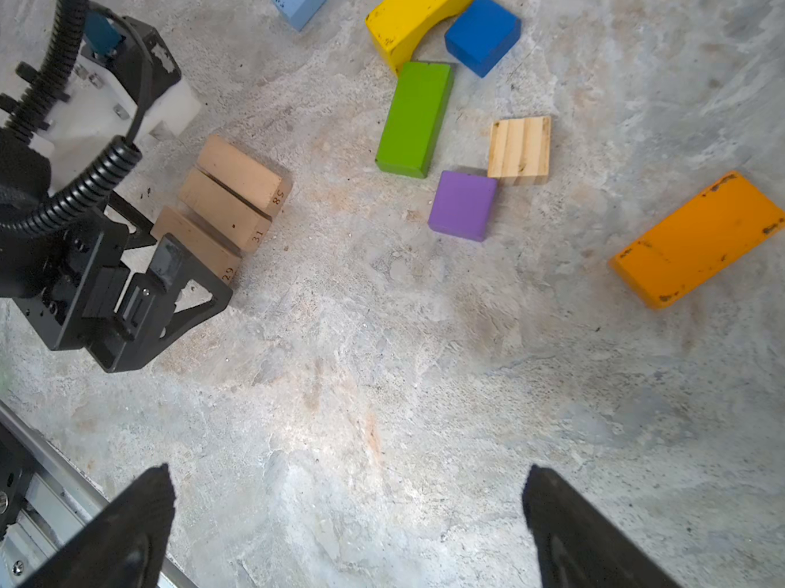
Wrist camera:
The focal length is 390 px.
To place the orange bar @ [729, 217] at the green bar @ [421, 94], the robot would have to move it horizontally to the left in the image.
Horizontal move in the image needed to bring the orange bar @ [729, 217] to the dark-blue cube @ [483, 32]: left.
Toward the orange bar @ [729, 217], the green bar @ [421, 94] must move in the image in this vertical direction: down.
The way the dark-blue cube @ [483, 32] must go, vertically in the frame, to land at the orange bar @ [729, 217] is down.
